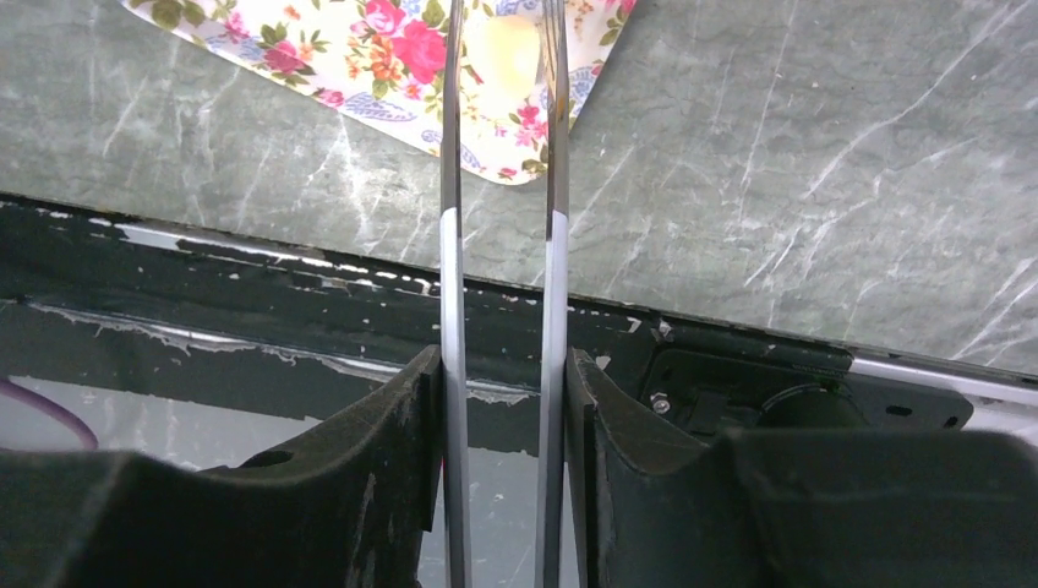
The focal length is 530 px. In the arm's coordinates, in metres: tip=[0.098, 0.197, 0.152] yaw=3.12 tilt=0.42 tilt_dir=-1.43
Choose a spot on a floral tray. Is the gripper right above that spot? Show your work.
Floral tray: at (355, 52)
Going straight down, the gripper lands at: (539, 204)
Error right in the picture ≈ -0.085 m
Error up in the picture ≈ 0.074 m
Picture right, in the arm's axes = (cos(yaw), sin(yaw)) = (cos(3.12), sin(3.12)) = (-1.000, 0.022)
Picture up, in the arm's axes = (-sin(yaw), cos(yaw)) = (-0.022, -1.000)
Move = error right · picture right + error up · picture up = -0.085 · (-1.000, 0.022) + 0.074 · (-0.022, -1.000) = (0.083, -0.076) m
New position = tip + move = (0.098, 0.197) + (0.083, -0.076) = (0.181, 0.121) m
Length of the move = √(0.083² + (-0.076)²) = 0.113 m
Lined up (within 0.02 m)? 0.113 ≥ 0.02, so no
